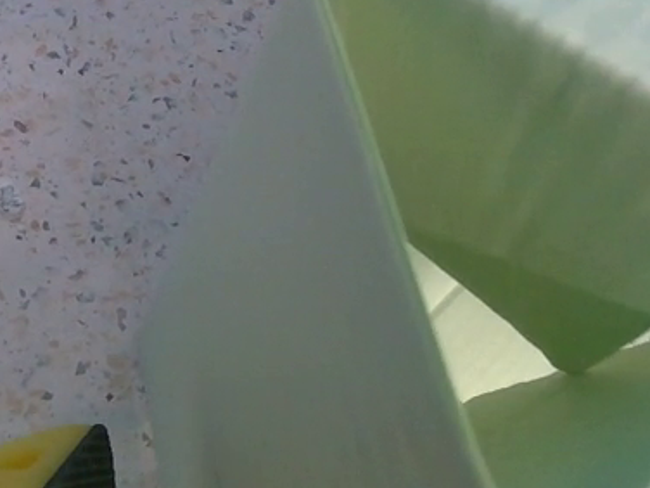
Q: Let me know the depth of pixel [464, 310]. A rough figure will do.
A: 18 cm.
Q: Please determine how far apart pixel [464, 310] and pixel [99, 303] are. A rough figure will do.
A: 9 cm.
Q: Work out which of pixel [64, 364] and pixel [196, 125] is closer to the camera.
A: Pixel [64, 364].
Q: How much distance lies between pixel [196, 125] and pixel [44, 45], point to point? A rough figure will do.
A: 4 cm.
Q: From the viewpoint of this shot, is pixel [99, 303] under 31 cm away?
A: Yes.
Q: depth of pixel [14, 30]
A rough figure will do.
A: 16 cm.
Q: How much distance separates the camera from pixel [26, 267]? A rough figure will do.
A: 14 cm.
